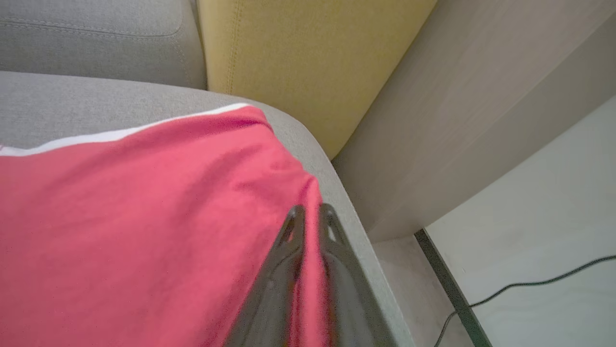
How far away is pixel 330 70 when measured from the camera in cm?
37.2

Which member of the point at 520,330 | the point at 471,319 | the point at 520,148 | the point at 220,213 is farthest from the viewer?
the point at 471,319

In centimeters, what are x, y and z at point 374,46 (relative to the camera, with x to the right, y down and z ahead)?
(10.3, -22.5, 36.3)

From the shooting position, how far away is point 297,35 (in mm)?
318

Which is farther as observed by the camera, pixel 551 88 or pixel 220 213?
pixel 551 88

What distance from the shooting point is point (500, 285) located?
550 millimetres

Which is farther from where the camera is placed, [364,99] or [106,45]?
[364,99]

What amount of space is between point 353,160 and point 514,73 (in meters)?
0.341

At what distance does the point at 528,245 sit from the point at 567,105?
0.994ft

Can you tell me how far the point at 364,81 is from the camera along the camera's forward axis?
1.350ft

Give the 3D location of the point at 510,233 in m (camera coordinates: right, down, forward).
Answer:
(0.460, 0.092, 0.526)

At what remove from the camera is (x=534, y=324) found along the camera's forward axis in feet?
1.606

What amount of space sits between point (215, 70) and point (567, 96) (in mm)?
529

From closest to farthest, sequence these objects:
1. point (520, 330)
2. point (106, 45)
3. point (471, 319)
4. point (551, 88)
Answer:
point (551, 88), point (106, 45), point (520, 330), point (471, 319)

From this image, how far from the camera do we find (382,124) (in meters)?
0.503

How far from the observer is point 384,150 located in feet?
1.663

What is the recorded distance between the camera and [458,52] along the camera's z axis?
35.9 centimetres

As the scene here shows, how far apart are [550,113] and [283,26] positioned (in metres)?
0.419

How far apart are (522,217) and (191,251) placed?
2.142ft

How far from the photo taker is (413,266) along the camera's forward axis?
26.62 inches

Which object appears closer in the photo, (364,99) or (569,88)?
(569,88)

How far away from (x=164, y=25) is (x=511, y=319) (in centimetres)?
91.7

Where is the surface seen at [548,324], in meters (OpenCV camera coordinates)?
(0.499, 0.272, 0.463)
